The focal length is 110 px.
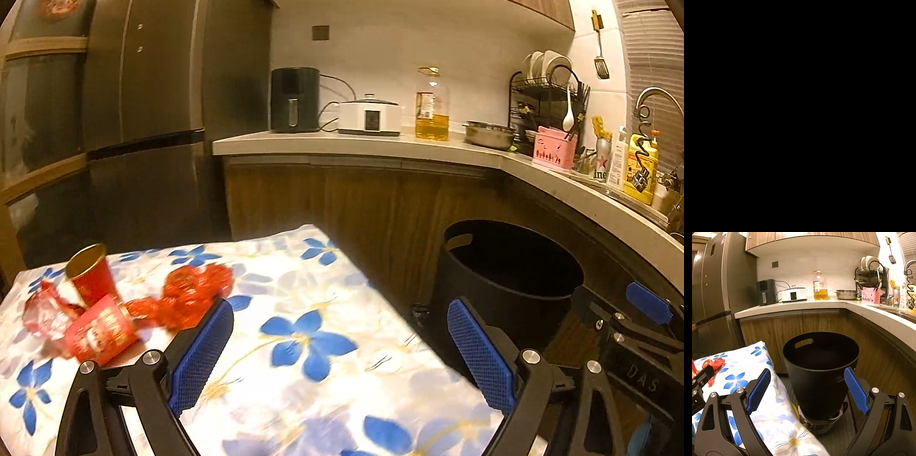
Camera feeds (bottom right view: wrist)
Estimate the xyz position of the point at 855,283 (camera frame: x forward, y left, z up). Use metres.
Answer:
(1.090, -0.669, 0.797)

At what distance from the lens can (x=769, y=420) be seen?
170mm

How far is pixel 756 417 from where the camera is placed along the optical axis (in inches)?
6.76

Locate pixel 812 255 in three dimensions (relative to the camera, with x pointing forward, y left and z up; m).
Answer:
(0.980, -0.098, 1.121)

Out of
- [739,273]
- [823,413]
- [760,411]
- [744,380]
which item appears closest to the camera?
[760,411]

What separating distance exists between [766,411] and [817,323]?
73.4cm

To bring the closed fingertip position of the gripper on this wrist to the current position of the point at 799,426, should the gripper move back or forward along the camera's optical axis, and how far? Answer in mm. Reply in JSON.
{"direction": "forward", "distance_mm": 37}

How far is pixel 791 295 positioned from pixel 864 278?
98.0 cm

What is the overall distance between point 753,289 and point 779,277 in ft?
1.20

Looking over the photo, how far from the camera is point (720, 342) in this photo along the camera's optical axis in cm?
81.9

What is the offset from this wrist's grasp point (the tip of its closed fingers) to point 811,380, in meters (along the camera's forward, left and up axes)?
(0.090, -0.010, -0.047)

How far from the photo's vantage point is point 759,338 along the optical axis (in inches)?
36.13

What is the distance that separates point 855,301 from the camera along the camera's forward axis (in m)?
0.96

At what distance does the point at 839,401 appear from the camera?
29.0 cm

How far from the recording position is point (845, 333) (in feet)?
2.69

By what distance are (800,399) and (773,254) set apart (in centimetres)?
158.0

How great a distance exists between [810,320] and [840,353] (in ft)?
1.64

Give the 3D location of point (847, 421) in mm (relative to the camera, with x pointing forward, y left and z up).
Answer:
(600, -329, -608)

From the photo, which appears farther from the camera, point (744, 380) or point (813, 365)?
point (813, 365)

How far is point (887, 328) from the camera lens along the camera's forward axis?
0.26 metres

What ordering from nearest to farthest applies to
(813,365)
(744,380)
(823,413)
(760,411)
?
(760,411) < (744,380) < (823,413) < (813,365)

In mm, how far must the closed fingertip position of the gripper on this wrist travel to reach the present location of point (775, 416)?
150

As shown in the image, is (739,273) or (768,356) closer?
(768,356)

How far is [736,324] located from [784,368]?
0.66m

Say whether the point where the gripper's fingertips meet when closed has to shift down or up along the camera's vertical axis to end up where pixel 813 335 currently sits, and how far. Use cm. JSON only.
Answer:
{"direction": "up", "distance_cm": 6.7}

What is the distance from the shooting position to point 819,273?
92.7cm

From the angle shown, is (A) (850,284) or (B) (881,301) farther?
(A) (850,284)
